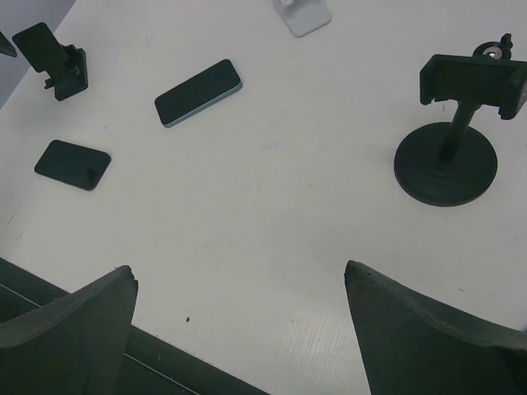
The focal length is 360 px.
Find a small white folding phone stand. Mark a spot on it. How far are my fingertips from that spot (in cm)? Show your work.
Where the fingertips would meet: pixel (240, 270), depth ≈ 14.9 cm
Small white folding phone stand: pixel (305, 16), depth ≈ 59.0 cm
Forward = object depth − fingertip depth = 59.0 − 14.9 = 44.1 cm
Right of the fingertips ≈ 10.3 cm
Down from the fingertips ≈ -36.5 cm
Straight-line distance = √(forward² + right² + down²) = √(44.1² + 10.3² + (-36.5)²) = 58.2 cm
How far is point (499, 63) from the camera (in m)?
0.261
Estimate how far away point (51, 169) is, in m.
0.623
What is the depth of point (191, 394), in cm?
42.1
